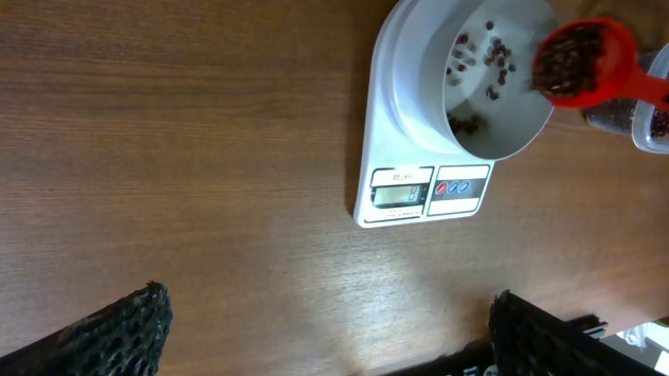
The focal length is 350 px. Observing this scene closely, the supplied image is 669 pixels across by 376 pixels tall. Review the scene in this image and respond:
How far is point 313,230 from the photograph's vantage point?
0.32 meters

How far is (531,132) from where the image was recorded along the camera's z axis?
279 millimetres

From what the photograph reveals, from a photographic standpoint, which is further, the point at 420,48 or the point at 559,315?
the point at 559,315

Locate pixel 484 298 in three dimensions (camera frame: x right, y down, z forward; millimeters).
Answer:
(200, 147, 457)

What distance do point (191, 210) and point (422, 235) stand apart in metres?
0.24

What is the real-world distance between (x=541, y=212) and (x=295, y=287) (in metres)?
0.34

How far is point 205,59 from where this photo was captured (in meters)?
0.24

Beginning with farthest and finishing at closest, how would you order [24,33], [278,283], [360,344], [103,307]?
[360,344] > [278,283] > [103,307] > [24,33]

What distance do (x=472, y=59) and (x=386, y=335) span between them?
1.014 ft

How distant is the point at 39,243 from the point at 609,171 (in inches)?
25.60

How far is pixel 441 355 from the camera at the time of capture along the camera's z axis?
0.46 m

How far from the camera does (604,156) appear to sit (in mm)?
469

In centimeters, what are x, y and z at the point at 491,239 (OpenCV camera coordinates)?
(19.6, 6.5, 42.7)

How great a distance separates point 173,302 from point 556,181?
464 millimetres

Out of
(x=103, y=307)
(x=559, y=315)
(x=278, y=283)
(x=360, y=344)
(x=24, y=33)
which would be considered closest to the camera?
(x=24, y=33)

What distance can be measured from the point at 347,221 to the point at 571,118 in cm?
31.4

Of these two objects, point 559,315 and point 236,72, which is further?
point 559,315

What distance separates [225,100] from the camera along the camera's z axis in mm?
258

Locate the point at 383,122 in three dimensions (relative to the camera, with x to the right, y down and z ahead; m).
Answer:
(0.041, -0.055, 0.289)

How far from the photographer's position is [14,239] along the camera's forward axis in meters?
0.23

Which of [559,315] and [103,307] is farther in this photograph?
[559,315]

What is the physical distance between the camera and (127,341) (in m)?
0.08

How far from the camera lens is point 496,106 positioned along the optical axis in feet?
1.00
